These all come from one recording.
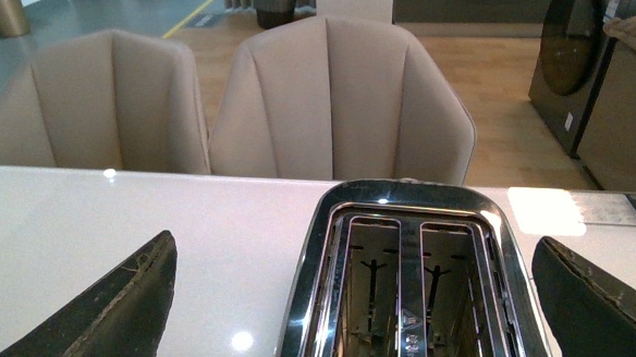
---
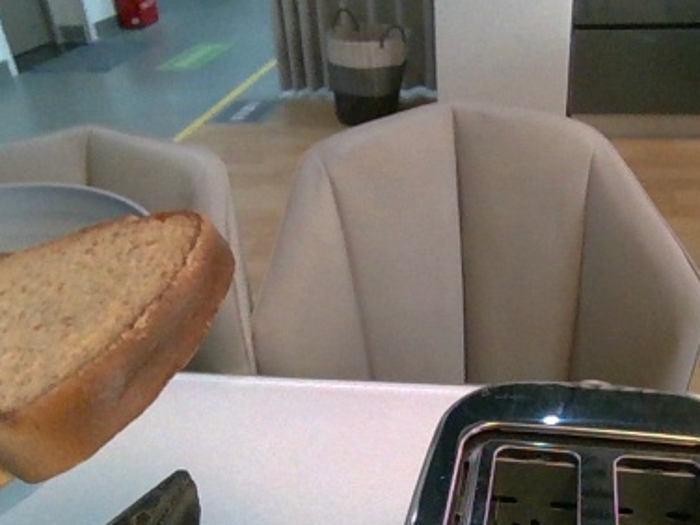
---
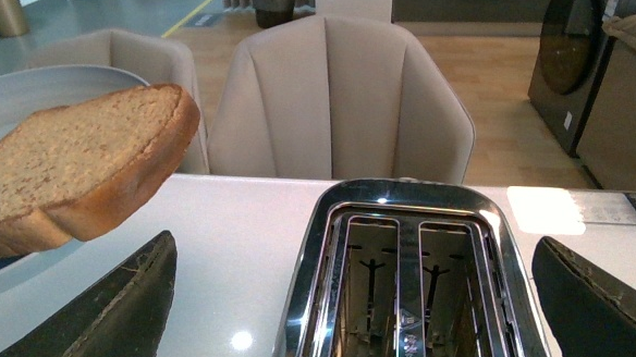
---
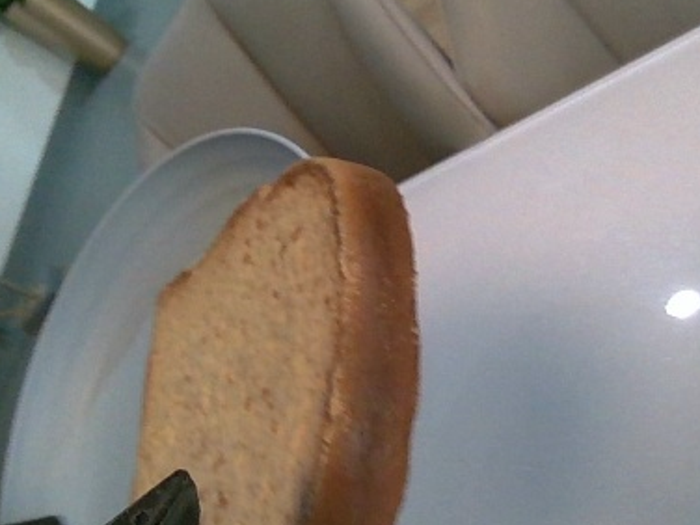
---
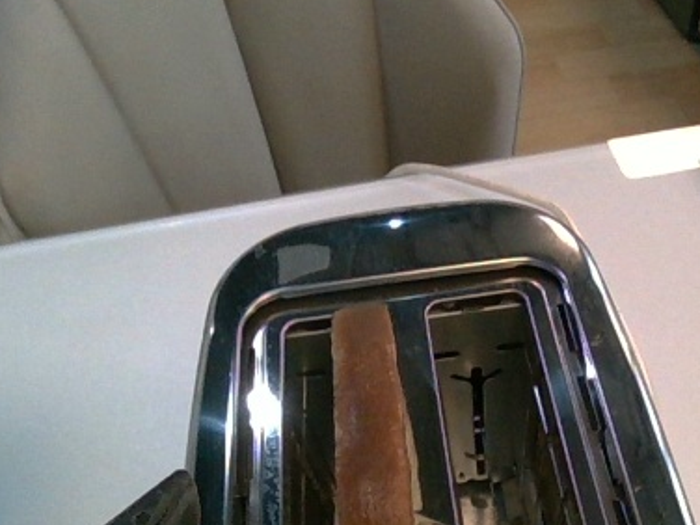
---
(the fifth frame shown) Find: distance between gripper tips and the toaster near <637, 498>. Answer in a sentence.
The toaster near <637, 498> sits 5.2 in from the gripper's fingertips.
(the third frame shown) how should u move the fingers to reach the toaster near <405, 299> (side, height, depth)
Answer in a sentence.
To land the fingertips on the toaster near <405, 299>, translate the gripper 1.8 in right, 5.6 in down and 4.3 in forward.
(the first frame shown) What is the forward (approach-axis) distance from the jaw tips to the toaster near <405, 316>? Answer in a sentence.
The forward distance from the fingertips along the approach axis to the toaster near <405, 316> is 3.9 in.
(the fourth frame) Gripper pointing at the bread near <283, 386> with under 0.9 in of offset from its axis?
no
